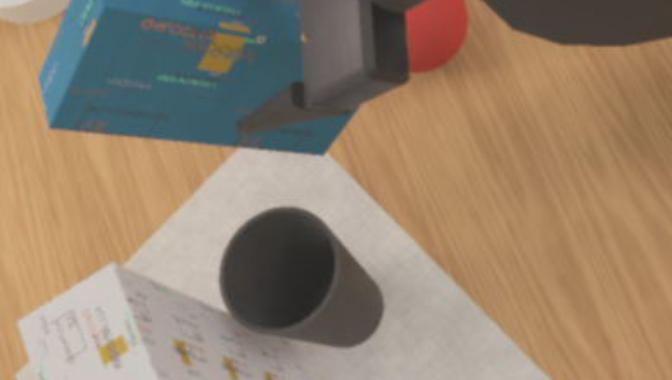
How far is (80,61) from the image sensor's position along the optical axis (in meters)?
0.522

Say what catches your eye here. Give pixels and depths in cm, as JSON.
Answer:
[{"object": "cup", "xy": [296, 278], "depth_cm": 66.8}, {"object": "box", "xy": [177, 59], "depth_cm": 54.0}]

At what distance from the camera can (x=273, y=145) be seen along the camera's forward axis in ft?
2.050

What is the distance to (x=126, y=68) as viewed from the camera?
1.755ft

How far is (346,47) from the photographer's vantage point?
17.97 inches

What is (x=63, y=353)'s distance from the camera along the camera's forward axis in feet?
1.668

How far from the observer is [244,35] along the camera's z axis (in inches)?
21.26
